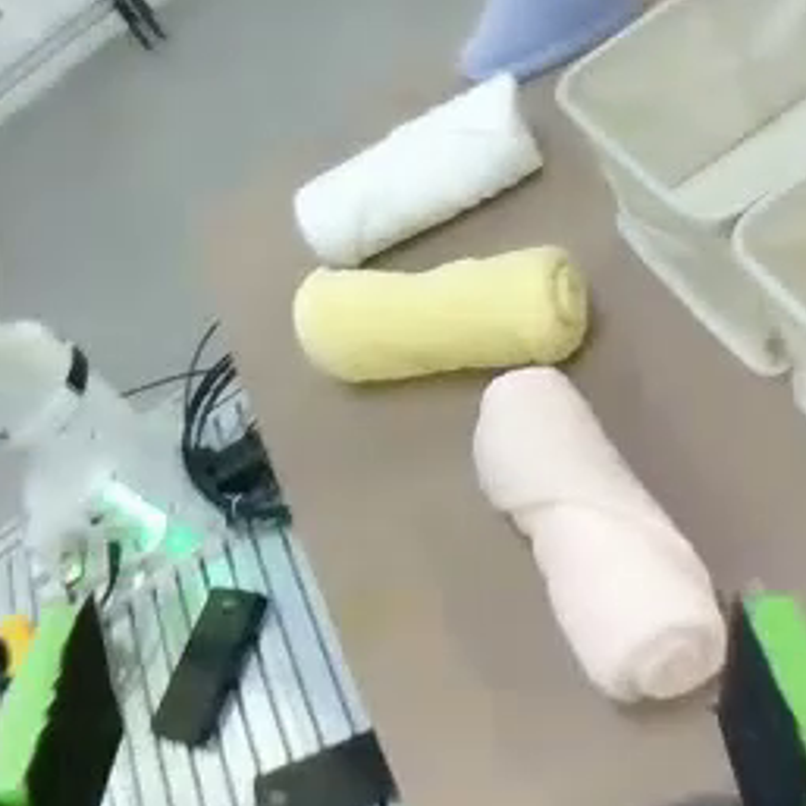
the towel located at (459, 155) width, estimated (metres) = 0.082
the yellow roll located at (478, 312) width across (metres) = 0.074
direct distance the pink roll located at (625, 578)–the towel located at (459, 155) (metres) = 0.457
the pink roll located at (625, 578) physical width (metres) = 0.072
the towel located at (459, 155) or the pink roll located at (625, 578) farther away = towel
